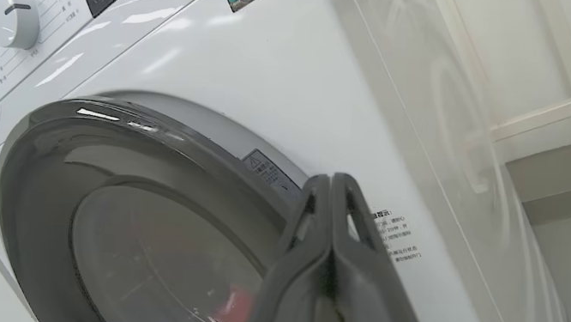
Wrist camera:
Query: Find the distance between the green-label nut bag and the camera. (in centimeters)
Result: I'd need a view that shows the green-label nut bag, and this one doesn't.
Query: At which pixel can you see the round knob, and how far away, in centimeters?
Result: x=17, y=17, 37.5 cm
